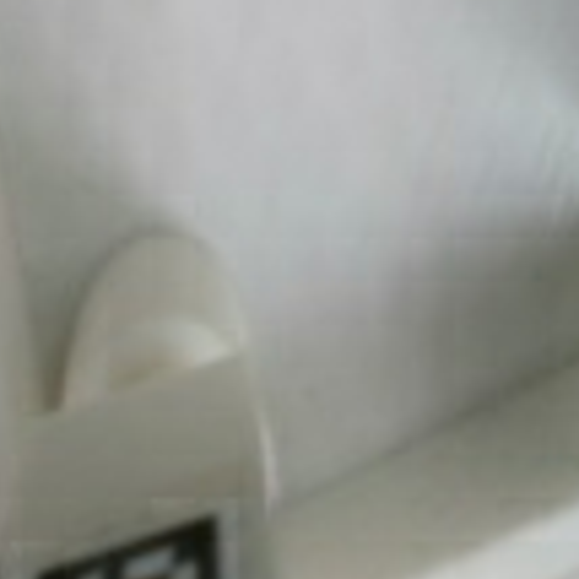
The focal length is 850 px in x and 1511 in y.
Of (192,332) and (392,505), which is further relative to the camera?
(392,505)

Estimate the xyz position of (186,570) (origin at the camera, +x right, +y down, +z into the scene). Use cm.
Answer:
(-1.1, 1.6, 8.7)

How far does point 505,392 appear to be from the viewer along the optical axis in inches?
6.23

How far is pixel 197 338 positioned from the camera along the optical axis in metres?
0.125

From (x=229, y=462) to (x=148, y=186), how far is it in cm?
5.1

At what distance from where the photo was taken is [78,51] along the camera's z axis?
135 millimetres

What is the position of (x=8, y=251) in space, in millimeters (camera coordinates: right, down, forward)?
(-45, -4, 135)

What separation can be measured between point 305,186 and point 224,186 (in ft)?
0.045

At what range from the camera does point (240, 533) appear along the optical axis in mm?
89

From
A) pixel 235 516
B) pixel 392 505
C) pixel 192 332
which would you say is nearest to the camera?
pixel 235 516

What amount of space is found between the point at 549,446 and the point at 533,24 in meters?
0.039

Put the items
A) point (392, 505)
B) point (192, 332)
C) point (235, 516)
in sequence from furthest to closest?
point (392, 505), point (192, 332), point (235, 516)

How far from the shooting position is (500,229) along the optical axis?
15.3 cm

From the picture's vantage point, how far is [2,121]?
0.134 meters

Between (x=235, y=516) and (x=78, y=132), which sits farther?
(x=78, y=132)

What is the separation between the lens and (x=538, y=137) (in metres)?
0.151

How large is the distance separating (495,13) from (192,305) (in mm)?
58

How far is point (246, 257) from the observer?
146mm

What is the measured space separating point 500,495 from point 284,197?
0.044m

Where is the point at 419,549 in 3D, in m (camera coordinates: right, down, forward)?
(0.021, 0.023, 0.138)

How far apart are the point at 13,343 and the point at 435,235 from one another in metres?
0.072

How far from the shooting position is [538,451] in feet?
0.479
